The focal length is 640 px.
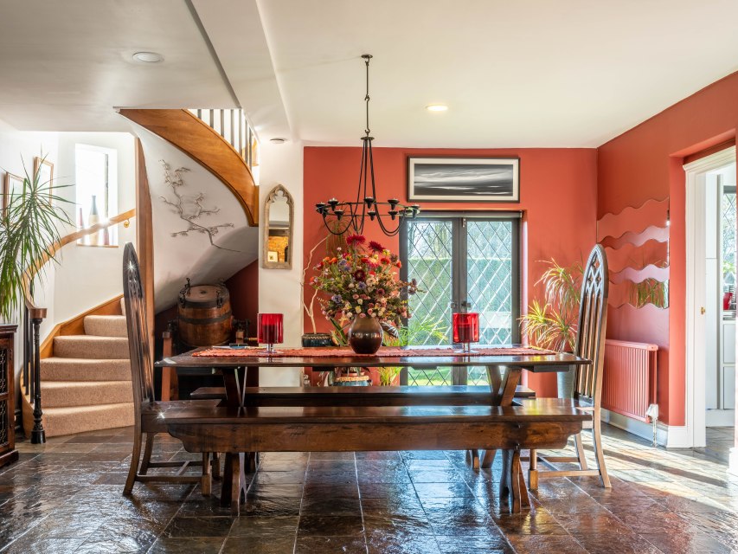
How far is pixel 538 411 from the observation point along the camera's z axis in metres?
3.07

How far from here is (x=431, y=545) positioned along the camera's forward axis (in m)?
2.63

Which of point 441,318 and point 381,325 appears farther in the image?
point 441,318

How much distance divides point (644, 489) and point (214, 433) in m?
2.36

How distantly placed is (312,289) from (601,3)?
11.9 feet

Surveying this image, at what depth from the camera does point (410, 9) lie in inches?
123

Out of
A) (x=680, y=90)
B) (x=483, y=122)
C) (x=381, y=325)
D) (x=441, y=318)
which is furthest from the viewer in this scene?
(x=441, y=318)

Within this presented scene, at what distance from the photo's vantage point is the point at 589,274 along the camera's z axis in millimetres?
3714

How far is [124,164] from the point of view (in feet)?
24.2

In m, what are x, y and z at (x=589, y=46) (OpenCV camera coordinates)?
(1.25, -1.30, 3.62)

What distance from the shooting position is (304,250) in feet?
19.5

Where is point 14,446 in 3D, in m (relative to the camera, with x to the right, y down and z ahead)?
(-2.36, 1.12, 4.20)

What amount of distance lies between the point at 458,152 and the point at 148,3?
3.59 meters

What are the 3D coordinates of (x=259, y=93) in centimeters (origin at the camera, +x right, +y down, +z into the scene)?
(-75, -126, 436)

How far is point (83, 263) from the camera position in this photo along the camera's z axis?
6684 mm

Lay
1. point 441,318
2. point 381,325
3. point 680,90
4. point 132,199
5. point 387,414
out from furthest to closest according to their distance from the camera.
point 132,199 → point 441,318 → point 680,90 → point 381,325 → point 387,414

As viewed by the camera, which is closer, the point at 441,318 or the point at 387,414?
the point at 387,414

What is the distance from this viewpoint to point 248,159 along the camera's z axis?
589 cm

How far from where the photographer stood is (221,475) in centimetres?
376

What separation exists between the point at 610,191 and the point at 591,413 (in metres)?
3.06

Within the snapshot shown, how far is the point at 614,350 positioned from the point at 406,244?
2089mm

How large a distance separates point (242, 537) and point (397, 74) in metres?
2.87

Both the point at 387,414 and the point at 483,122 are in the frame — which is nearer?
the point at 387,414
